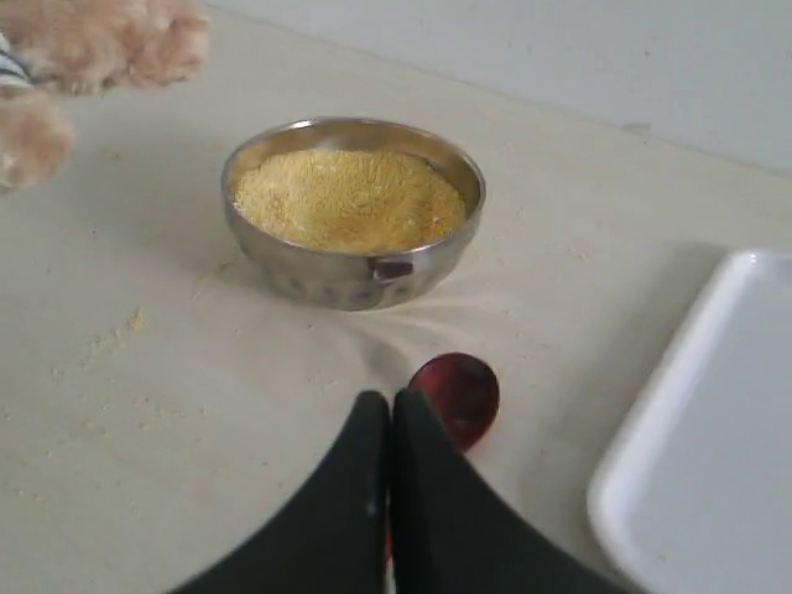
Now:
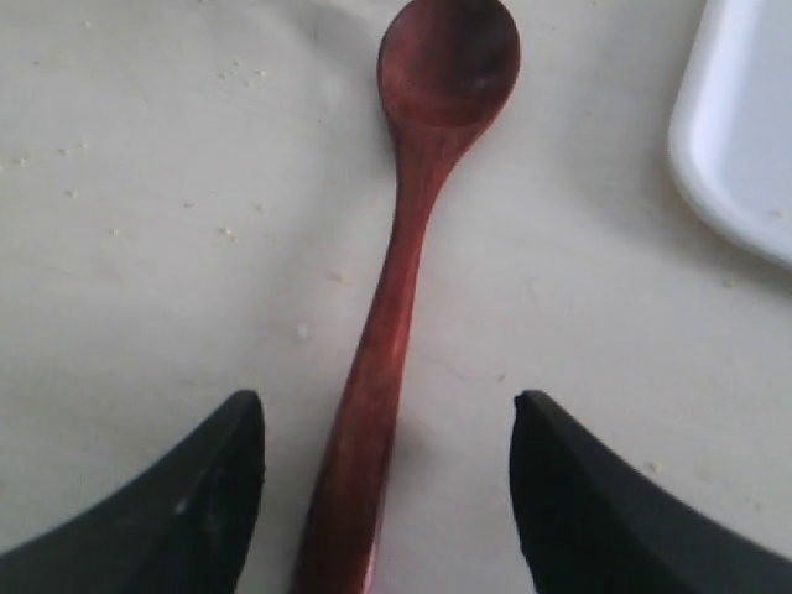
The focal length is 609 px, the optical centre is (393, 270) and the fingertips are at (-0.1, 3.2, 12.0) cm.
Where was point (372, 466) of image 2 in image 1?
out of view
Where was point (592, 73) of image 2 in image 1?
[552, 424]
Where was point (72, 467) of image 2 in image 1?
out of view
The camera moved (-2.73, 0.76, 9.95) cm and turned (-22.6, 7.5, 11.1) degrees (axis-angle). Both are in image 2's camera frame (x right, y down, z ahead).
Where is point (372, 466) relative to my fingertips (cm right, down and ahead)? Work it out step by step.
Same point in image 1: out of view, so can't triangulate
Depth by eye ~ 13.4 cm
Right of the camera = (x - centre x) * depth / focal length = (372 - 393) * 13.4 / 609 = -0.5 cm
Down from the camera = (y - centre y) * depth / focal length = (466 - 270) * 13.4 / 609 = 4.3 cm
From the fingertips = (right, down, depth) - fingertips = (-0.5, 4.3, 13.4) - (-0.1, 3.2, 12.0) = (-0.4, 1.1, 1.4) cm
Between the fingers? maybe
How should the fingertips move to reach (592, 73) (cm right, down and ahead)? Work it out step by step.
Same point in image 1: (552, 424)
Lens distortion: small
With the camera's turn undone = (552, 424) rotated by (22.6, -7.5, -11.1) degrees = (470, 156)
Shift in x = 470 - 592 = -122 px
Pixels from centre = 470 - 393 = 77 px
Depth = (focal length * move right - pixels from centre * move ahead) / shift = (609 * (-2.73) - 77 * 9.95) / (-122) = (-1662.57 - 766.15) / (-122) = -2428.72 / (-122) = 19.9 cm
Right of the camera = (x - centre x) * depth / focal length = (592 - 393) * 19.9 / 609 = 6.5 cm
Down from the camera = (y - centre y) * depth / focal length = (73 - 270) * 19.9 / 609 = -6.4 cm
From the fingertips = (right, down, depth) - fingertips = (6.5, -6.4, 19.9) - (-0.1, 3.2, 12.0) = (6.6, -9.6, 7.9) cm
Between the fingers? no
